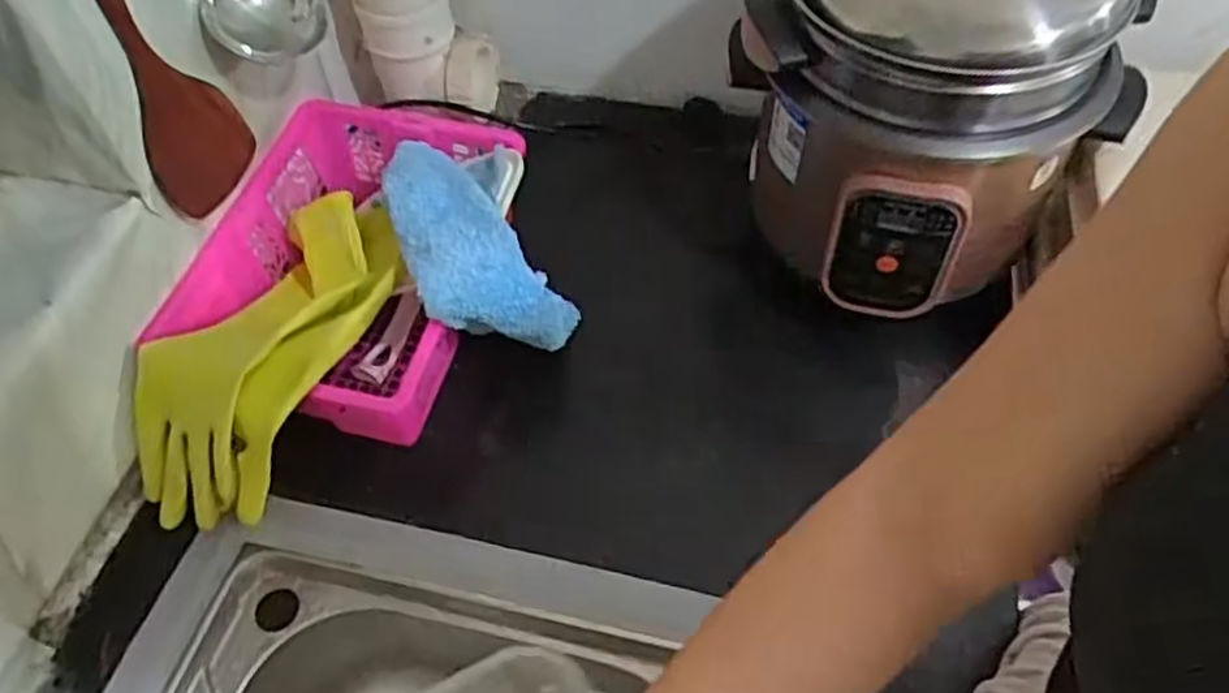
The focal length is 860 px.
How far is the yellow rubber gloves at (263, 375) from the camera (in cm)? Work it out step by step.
Opposite edges: (353, 199), (160, 525)
Physical span ~ 27.8 cm
Span in pixels = sqrt((353 - 160)**2 + (525 - 199)**2) = 379 px
Distance = focal length * physical span / span in pixels = 860 * 27.8 / 379 = 63.1 cm
